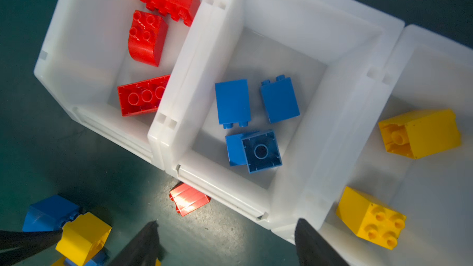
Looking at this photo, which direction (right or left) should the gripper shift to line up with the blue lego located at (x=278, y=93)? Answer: right
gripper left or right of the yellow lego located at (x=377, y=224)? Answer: left
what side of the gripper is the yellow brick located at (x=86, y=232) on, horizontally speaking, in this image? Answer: left
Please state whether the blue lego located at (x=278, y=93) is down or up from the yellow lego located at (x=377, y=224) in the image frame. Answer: up
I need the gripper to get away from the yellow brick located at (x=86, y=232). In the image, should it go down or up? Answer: up
